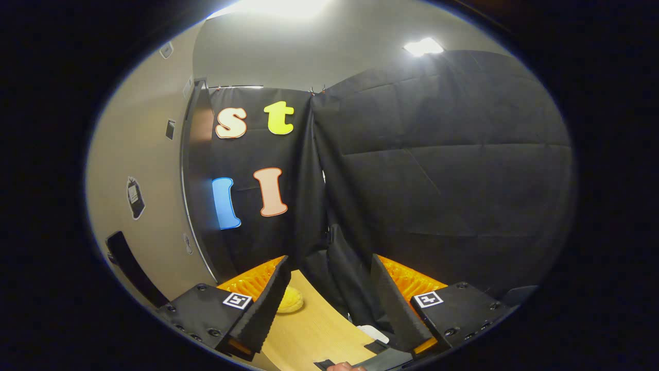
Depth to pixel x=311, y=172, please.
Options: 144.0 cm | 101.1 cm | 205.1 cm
101.1 cm
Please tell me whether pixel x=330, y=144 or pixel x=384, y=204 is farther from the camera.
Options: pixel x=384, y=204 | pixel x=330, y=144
pixel x=330, y=144
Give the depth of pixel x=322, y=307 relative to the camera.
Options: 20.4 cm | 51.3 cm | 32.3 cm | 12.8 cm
51.3 cm
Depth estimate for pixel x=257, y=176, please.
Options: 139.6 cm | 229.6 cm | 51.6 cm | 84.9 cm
84.9 cm
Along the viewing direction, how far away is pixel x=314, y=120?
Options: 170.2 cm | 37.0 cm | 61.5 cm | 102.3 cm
102.3 cm
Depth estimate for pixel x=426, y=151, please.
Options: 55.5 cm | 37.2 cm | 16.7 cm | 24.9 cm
55.5 cm
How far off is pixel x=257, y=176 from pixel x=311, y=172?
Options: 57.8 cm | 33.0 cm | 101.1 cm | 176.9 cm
33.0 cm
